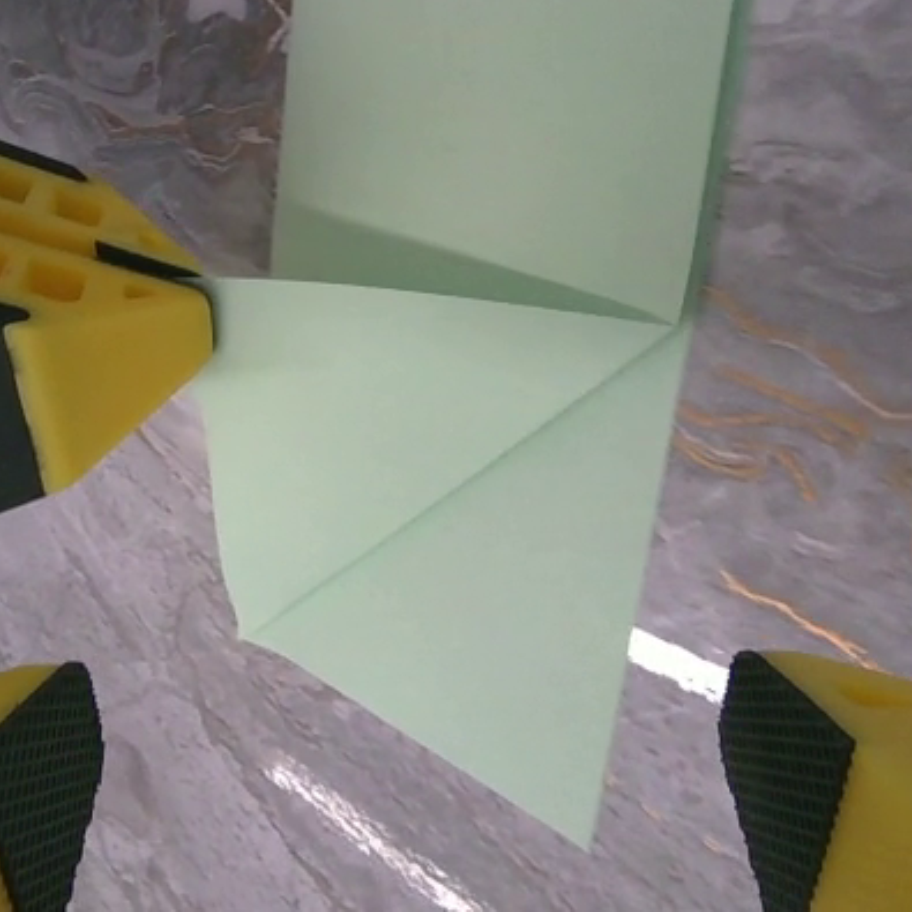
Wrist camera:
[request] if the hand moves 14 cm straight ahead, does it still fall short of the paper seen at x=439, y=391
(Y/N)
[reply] N
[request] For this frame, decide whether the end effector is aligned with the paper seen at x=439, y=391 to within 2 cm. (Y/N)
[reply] Y
